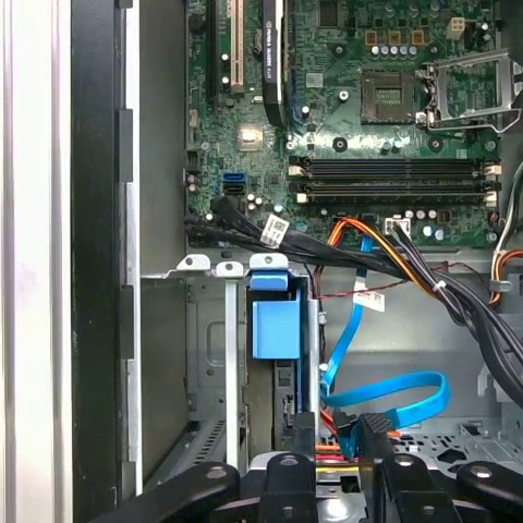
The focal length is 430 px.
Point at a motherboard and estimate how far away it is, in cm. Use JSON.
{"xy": [319, 102], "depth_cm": 34.0}
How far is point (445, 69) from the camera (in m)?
0.334
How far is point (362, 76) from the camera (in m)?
0.338
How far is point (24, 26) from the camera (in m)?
0.358
